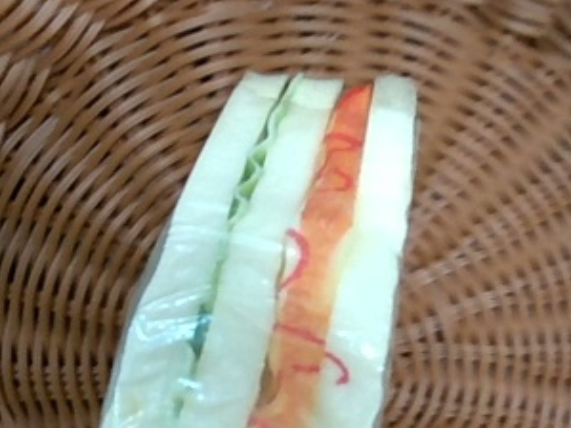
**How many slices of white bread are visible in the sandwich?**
There are three slices of white bread.

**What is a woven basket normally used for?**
Holding or carrying items.

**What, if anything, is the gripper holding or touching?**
No gripper is visible.

**What's the spatial distance between the sandwich @ x=264, y=388 and the spot at x=48, y=339? Reply in plain English.**
Around 102 millimeters.

